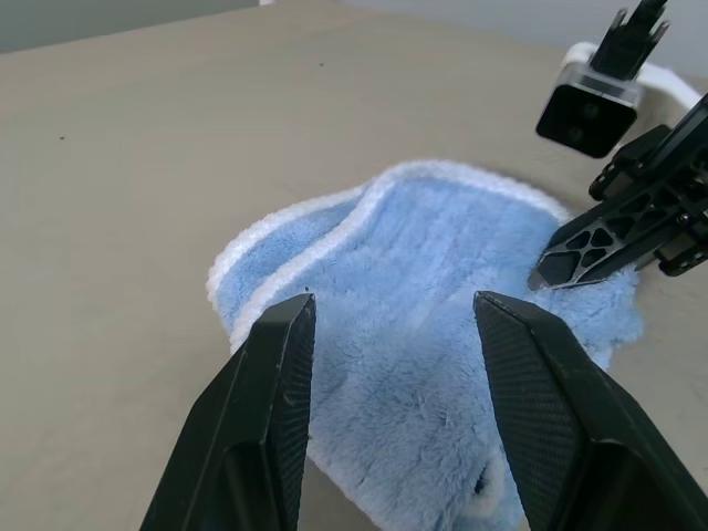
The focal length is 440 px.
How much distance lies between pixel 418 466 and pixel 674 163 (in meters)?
0.156

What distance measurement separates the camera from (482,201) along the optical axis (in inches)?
7.96

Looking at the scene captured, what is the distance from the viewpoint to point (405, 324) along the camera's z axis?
0.160 m

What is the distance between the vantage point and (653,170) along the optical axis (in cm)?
18.1

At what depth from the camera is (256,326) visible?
0.079 m

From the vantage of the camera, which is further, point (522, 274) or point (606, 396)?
point (522, 274)

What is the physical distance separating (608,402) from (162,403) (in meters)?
0.155

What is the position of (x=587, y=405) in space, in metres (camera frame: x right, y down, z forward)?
(0.034, 0.020, 0.062)

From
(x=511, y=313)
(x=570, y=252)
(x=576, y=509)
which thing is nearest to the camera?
(x=576, y=509)

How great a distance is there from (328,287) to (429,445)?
7.0 centimetres

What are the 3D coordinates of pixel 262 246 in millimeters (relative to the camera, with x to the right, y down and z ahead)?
(-36, -9, 174)

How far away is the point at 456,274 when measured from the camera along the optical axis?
0.605 feet

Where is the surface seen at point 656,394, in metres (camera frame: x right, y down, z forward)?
(0.126, 0.053, 0.178)

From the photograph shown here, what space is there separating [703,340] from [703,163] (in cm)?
8.5

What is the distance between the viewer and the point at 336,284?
17.0 centimetres

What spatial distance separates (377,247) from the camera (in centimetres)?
18.8

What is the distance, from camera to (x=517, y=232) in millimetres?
198

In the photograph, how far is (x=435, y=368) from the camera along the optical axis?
5.66 inches

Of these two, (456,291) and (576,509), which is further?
(456,291)

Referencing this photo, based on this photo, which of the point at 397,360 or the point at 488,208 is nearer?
the point at 397,360

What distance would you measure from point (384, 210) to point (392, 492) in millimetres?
118

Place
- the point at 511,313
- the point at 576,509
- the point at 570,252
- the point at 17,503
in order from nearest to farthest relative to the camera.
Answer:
the point at 576,509
the point at 511,313
the point at 17,503
the point at 570,252

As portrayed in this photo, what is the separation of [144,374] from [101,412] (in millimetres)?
20
